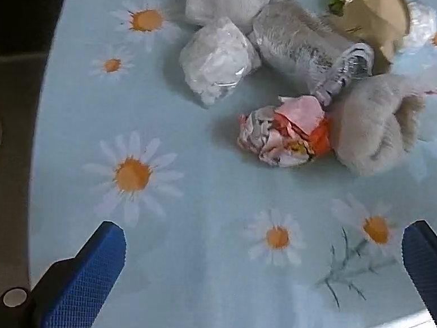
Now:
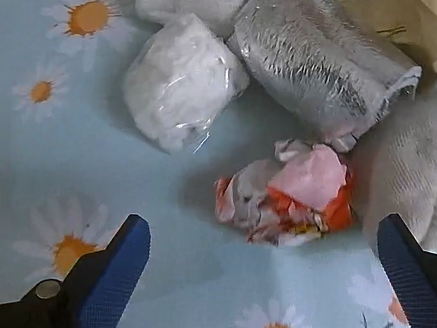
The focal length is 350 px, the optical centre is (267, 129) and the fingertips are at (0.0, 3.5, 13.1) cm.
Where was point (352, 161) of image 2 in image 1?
[330, 113]
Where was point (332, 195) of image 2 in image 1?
[315, 125]
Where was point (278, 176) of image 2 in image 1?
[280, 107]
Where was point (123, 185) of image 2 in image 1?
[171, 126]
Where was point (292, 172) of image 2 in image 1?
[289, 106]
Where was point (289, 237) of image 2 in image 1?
[288, 155]
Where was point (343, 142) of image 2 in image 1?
[322, 94]
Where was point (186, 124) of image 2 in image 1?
[220, 85]
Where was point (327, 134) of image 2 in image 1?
[310, 88]
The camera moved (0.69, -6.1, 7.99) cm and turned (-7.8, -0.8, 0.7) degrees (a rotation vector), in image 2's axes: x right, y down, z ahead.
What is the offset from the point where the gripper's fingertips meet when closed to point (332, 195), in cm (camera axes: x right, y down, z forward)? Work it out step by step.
Same point in image 1: (315, 125)
Lens distortion: small
Corrected for the turn = (315, 125) rotated by (7.8, 0.8, -0.7) degrees = (320, 76)
Shift in y = 76 - 195 = -119 px
Pixels from centre = 76 - 129 = -53 px
Depth = (focal length · move down - pixels from centre · move ahead) / shift = (350 · (-6.1) - (-53) · 7.99) / (-119) = (-2135 - (-423.47)) / (-119) = -1711.53 / (-119) = 14.4 cm
Right of the camera = (x - centre x) · depth / focal length = (332 - 267) · 14.4 / 350 = 2.7 cm
Down from the camera = (y - centre y) · depth / focal length = (195 - 129) · 14.4 / 350 = 2.7 cm
Offset = (right, down, depth) - fingertips = (2.7, 2.7, 14.4) - (0.0, 3.5, 13.1) = (2.7, -0.8, 1.3) cm
Between the fingers? no
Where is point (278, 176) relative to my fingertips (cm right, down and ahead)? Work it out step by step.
Same point in image 1: (280, 107)
Lens distortion: small
Corrected for the turn = (280, 107) rotated by (7.8, 0.8, -0.7) degrees = (285, 58)
Shift in y = 58 - 176 = -118 px
Pixels from centre = 58 - 129 = -71 px
Depth = (focal length · move down - pixels from centre · move ahead) / shift = (350 · (-6.1) - (-71) · 7.99) / (-118) = (-2135 - (-567.29)) / (-118) = -1567.71 / (-118) = 13.3 cm
Right of the camera = (x - centre x) · depth / focal length = (278 - 267) · 13.3 / 350 = 0.4 cm
Down from the camera = (y - centre y) · depth / focal length = (176 - 129) · 13.3 / 350 = 1.8 cm
Offset = (right, down, depth) - fingertips = (0.4, 1.8, 13.3) - (0.0, 3.5, 13.1) = (0.4, -1.7, 0.2) cm
Between the fingers? maybe
